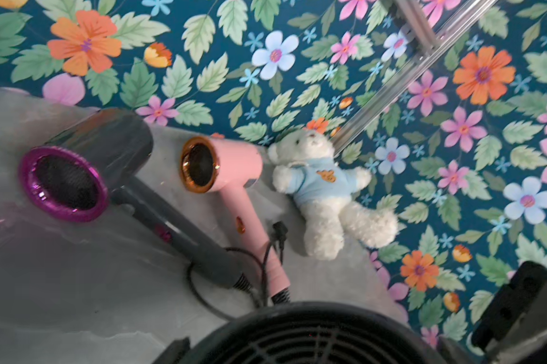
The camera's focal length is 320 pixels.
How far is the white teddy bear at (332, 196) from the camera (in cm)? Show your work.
Real span ≈ 22.9 cm
Edges: (299, 130), (352, 236)
Apparent span = sqrt((352 - 299)^2 + (236 - 130)^2) = 119 px
Distance = focal length * real span / apparent span = 320 * 22.9 / 119 = 61.6 cm
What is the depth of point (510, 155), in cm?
67.6
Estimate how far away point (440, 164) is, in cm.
75.0
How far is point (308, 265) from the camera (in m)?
0.575
